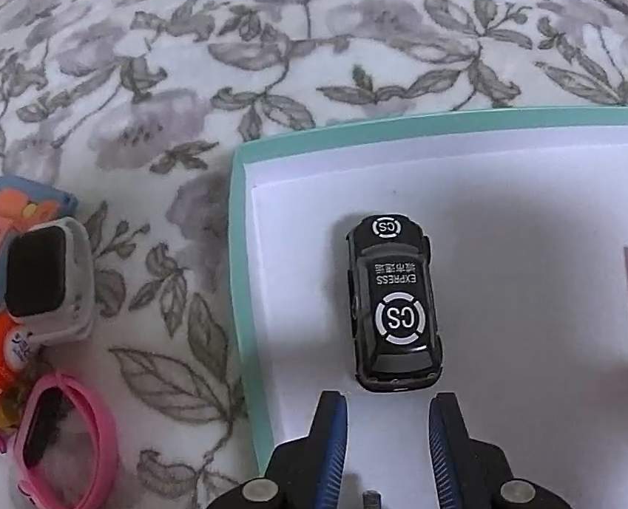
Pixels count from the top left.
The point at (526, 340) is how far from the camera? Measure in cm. 17.6
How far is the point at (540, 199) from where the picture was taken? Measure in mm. 205
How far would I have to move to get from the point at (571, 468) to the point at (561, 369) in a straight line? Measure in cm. 4.4
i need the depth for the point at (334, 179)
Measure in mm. 215
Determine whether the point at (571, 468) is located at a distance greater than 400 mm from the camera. no
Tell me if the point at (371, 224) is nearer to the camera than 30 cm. yes
